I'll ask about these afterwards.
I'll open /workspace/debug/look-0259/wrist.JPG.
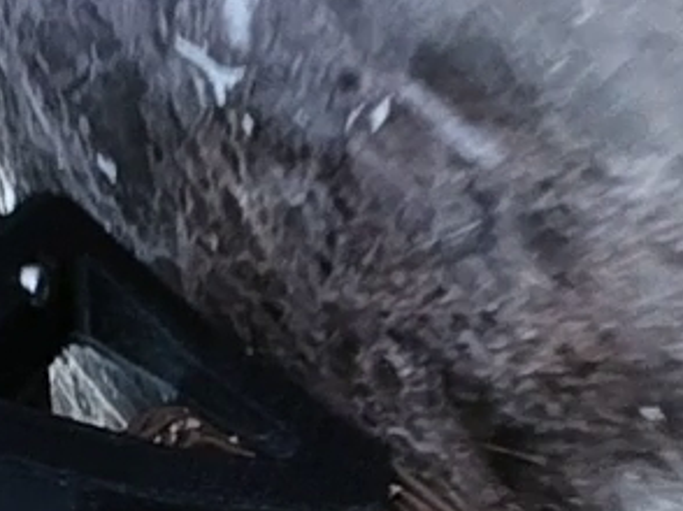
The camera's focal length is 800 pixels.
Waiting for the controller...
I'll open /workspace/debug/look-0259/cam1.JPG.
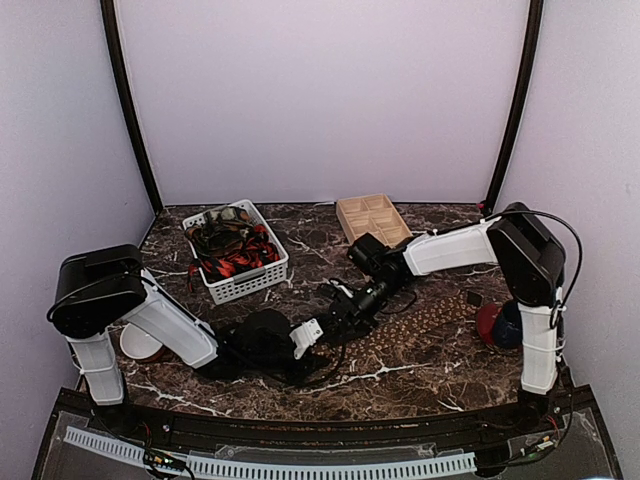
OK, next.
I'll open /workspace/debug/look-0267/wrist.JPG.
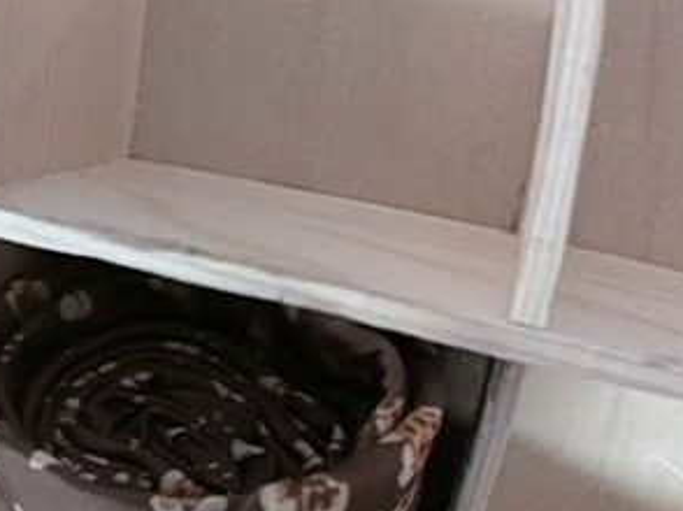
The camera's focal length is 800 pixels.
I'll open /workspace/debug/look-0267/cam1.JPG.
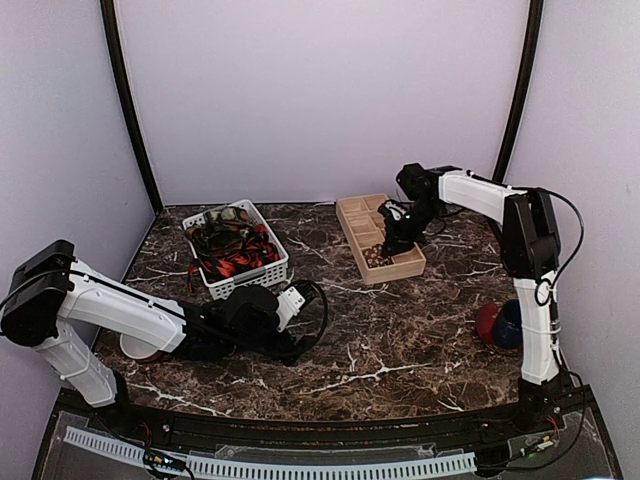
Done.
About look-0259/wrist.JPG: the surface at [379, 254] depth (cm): 11.2
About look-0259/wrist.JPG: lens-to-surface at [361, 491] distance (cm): 10.8
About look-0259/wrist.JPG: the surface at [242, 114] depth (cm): 12.5
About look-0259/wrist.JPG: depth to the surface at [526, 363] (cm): 9.8
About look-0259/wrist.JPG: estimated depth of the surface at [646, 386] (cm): 8.6
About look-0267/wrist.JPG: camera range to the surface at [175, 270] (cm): 9.1
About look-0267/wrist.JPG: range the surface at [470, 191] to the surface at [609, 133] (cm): 2.5
